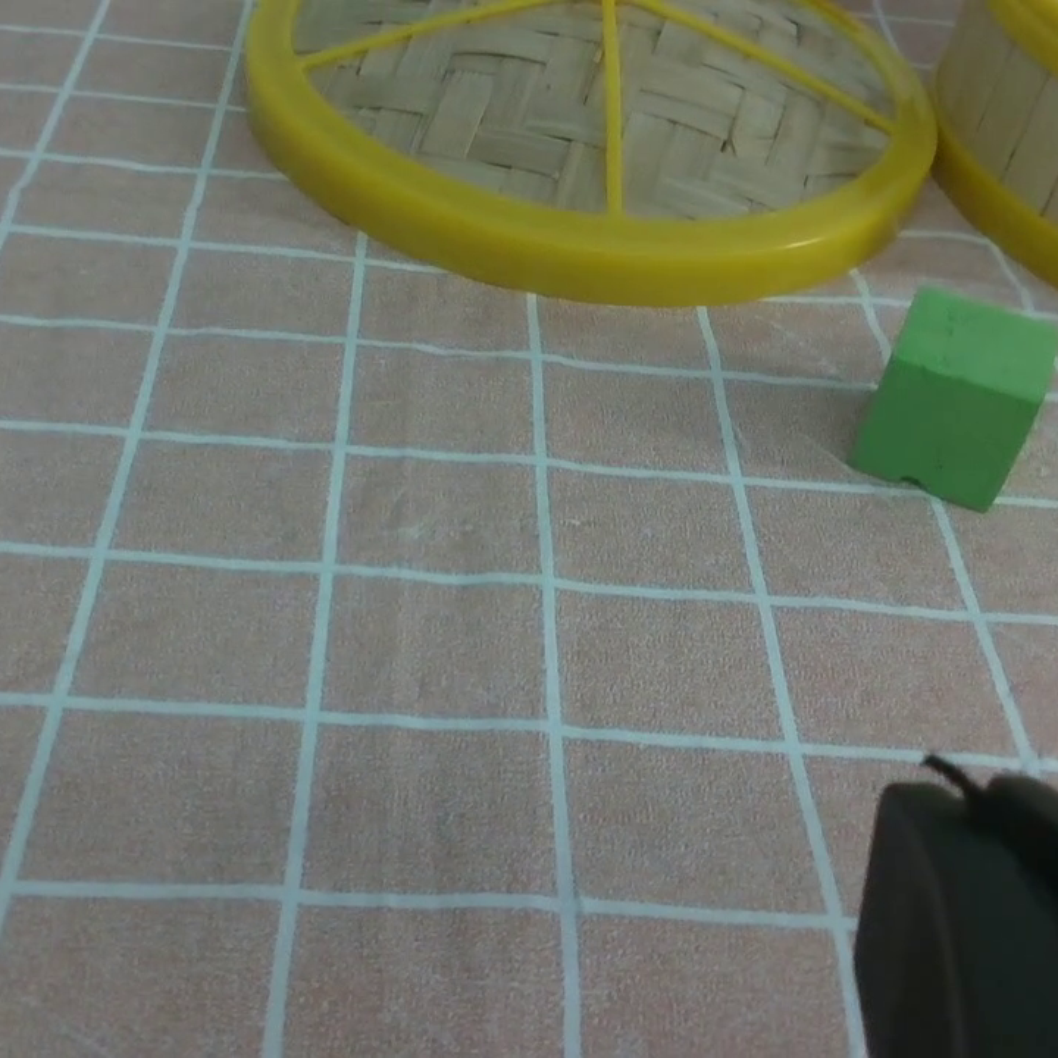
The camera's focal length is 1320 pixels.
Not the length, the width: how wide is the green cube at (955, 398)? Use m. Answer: 0.035
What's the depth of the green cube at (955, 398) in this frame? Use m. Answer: 0.306
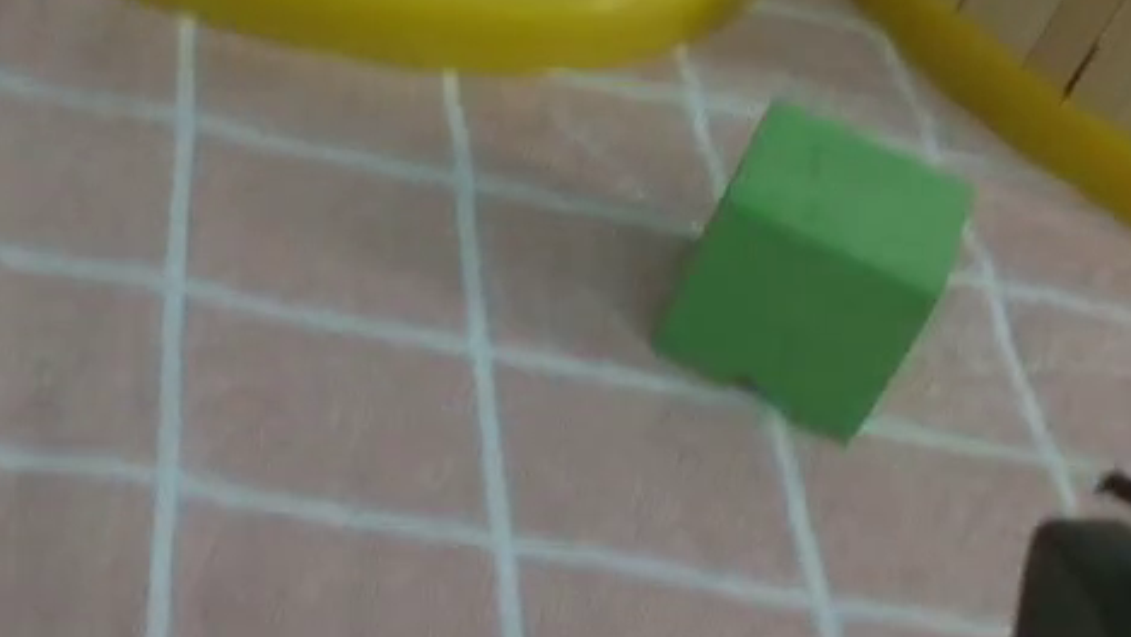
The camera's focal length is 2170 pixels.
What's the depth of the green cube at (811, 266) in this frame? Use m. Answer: 0.328
